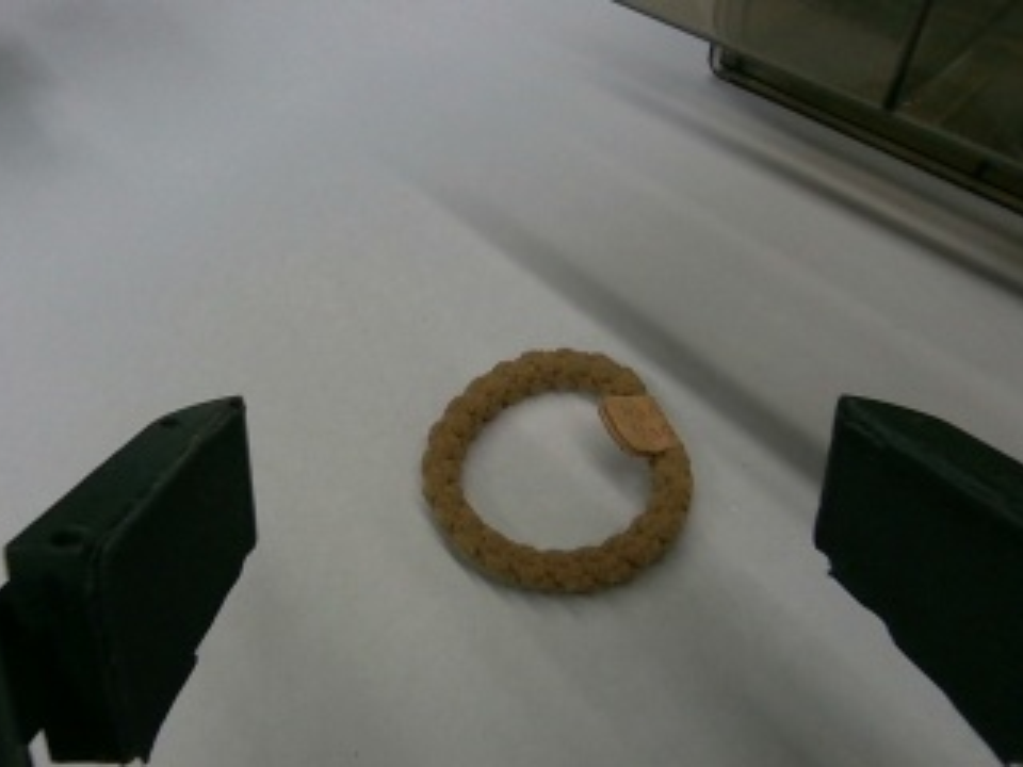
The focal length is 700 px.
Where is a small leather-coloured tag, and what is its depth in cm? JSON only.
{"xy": [640, 429], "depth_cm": 14.2}
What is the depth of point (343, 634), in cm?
13.9
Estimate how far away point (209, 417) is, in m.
0.088
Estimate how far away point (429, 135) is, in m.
0.223
